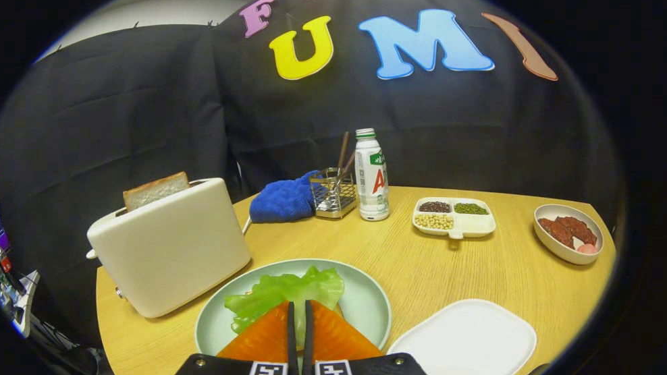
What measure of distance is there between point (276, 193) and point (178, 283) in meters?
0.344

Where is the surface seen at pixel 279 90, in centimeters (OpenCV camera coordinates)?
(-19.6, -45.3, 79.1)

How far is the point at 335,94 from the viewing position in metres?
0.685

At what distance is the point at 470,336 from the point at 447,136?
55.6cm

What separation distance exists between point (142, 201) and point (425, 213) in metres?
0.496

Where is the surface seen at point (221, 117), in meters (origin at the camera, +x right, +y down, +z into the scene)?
(-0.581, -0.456, 1.032)

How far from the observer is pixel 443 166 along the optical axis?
1.908 ft

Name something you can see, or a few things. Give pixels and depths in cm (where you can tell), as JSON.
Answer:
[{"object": "green plate", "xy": [366, 303], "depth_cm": 19.7}, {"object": "toaster", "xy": [171, 245], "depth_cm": 21.0}, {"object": "bottle", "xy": [371, 176], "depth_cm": 42.9}, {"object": "white tray", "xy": [464, 347], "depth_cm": 12.1}, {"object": "leafy greens", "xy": [283, 293]}]

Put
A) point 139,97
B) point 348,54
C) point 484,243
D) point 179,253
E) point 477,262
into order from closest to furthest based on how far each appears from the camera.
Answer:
point 179,253
point 477,262
point 484,243
point 348,54
point 139,97

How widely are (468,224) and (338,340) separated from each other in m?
0.366

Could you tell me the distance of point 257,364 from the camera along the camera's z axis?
0.165ft

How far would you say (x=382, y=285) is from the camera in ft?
0.814

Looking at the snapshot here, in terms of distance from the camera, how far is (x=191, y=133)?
0.915 m

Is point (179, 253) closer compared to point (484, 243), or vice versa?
point (179, 253)

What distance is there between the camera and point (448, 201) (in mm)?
461

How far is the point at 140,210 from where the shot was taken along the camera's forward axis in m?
0.183

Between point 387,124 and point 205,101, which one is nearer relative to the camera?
point 387,124

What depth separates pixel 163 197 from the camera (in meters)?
0.253
